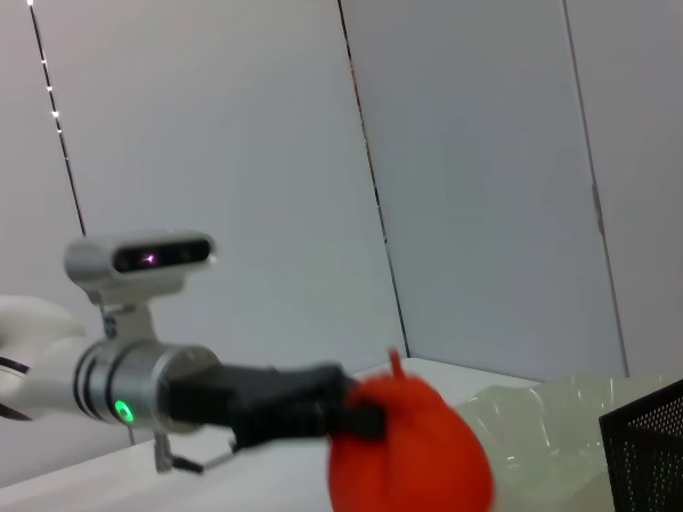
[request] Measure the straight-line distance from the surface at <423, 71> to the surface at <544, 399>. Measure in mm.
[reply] 458 mm
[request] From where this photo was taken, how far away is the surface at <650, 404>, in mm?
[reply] 358 mm
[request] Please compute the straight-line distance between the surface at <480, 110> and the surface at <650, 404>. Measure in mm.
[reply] 495 mm
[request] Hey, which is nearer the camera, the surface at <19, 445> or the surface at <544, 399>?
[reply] The surface at <544, 399>
